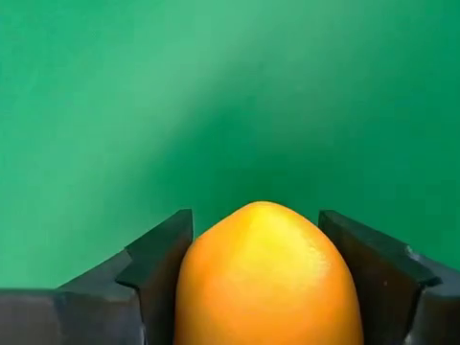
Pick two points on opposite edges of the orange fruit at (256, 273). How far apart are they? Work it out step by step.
Physical span ≈ 4.3 cm
Opposite edges: (180, 273), (349, 273)
Span in the image = 349 - 180 = 169 px
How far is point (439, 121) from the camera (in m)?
0.150
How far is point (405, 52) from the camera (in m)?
0.145
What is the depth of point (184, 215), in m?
0.099
